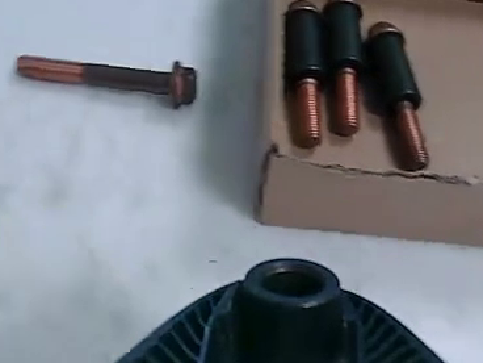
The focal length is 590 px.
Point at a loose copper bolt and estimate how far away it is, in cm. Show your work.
Location: (106, 75)
Opposite edges: (26, 77), (196, 85)
Size in the image = √((196 − 26)² + (85 − 77)²) = 170 px
Actual size ≈ 7.2 cm
Distance = focal length × actual size ÷ size in the image = 590 × 7.2 ÷ 170 = 25.0 cm
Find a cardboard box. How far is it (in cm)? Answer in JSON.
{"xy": [456, 205], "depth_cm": 21.2}
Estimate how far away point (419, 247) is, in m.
0.238
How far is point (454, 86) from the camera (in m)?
0.284
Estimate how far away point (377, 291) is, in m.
0.225
